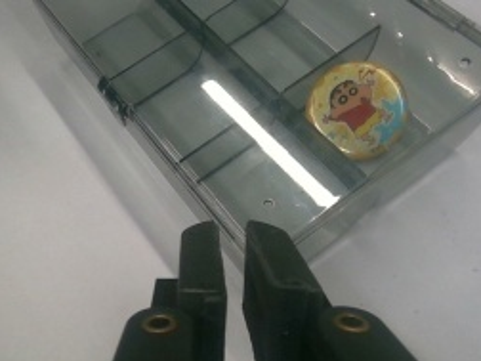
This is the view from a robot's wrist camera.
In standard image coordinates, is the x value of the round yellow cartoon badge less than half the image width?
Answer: no
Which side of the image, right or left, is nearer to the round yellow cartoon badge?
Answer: right
